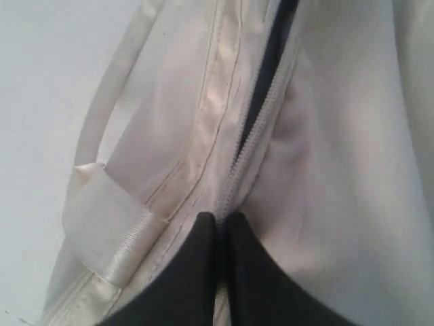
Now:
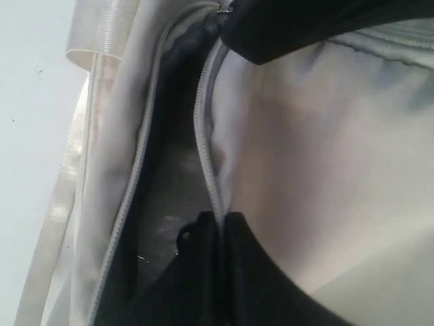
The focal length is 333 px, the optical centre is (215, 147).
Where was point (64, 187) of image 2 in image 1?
[128, 48]
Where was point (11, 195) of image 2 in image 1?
[76, 45]
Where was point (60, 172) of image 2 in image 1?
[128, 33]
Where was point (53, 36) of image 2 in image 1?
out of view
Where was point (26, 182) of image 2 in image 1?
[94, 35]
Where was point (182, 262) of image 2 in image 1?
on the gripper
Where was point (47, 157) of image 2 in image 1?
[118, 17]
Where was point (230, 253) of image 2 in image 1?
on the gripper
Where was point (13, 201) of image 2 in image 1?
[77, 50]
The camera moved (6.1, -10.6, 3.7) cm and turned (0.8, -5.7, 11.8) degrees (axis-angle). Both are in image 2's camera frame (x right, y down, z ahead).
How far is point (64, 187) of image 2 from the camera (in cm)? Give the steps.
In image 1: (128, 48)
Lens distortion: small
Corrected for the turn = (128, 48) rotated by (-0.8, 5.7, -11.8) degrees = (145, 71)
Disparity in y = 71 - 187 = -116 px
Pixels from centre = 71 - 147 = -76 px
Depth = (focal length · move down - pixels from centre · move ahead) / disparity = (333 · (-10.6) - (-76) · 3.7) / (-116) = (-3529.8 - (-281.2)) / (-116) = -3248.6 / (-116) = 28.0 cm
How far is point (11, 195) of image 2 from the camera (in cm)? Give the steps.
In image 1: (76, 45)
Lens distortion: small
Corrected for the turn = (76, 45) rotated by (-0.8, 5.7, -11.8) degrees = (97, 80)
Disparity in y = 80 - 195 = -115 px
Pixels from centre = 80 - 147 = -67 px
Depth = (focal length · move down - pixels from centre · move ahead) / disparity = (333 · (-10.6) - (-67) · 3.7) / (-115) = (-3529.8 - (-247.9)) / (-115) = -3281.9 / (-115) = 28.5 cm
